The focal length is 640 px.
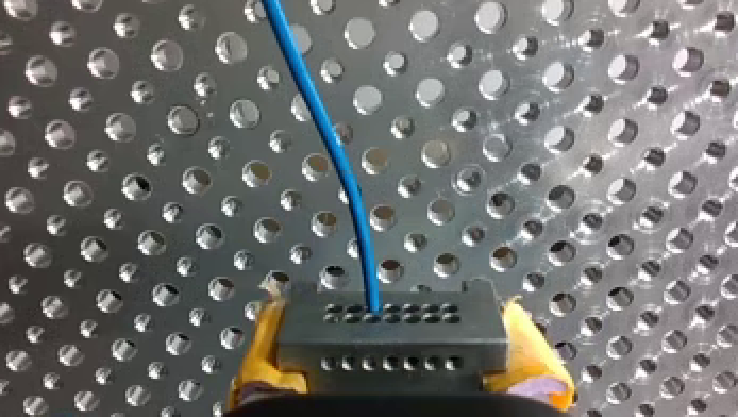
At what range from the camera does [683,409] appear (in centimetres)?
24.2

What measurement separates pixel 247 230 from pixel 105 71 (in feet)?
0.22

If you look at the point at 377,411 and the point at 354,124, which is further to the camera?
the point at 354,124

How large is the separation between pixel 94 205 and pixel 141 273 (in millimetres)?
28

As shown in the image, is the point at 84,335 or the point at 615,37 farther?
the point at 84,335

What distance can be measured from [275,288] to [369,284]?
11.1cm

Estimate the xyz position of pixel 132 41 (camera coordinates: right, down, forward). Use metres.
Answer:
(-0.072, -0.051, 0.201)

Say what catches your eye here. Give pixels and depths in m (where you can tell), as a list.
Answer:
- blue cable (345,169)
- grey connector (392,339): 0.114 m

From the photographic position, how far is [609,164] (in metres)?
0.21

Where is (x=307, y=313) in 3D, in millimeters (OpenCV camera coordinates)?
(-12, 20, 123)

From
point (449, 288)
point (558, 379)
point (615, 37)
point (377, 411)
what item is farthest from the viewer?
point (449, 288)

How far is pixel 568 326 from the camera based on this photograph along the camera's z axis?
0.759 ft

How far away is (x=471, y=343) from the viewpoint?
0.11m

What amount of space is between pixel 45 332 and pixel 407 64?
0.16 m

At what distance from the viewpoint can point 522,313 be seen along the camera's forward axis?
0.424ft

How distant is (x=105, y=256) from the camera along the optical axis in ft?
0.74

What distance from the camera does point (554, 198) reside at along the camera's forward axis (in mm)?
220

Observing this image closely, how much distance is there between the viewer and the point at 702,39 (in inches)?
7.84
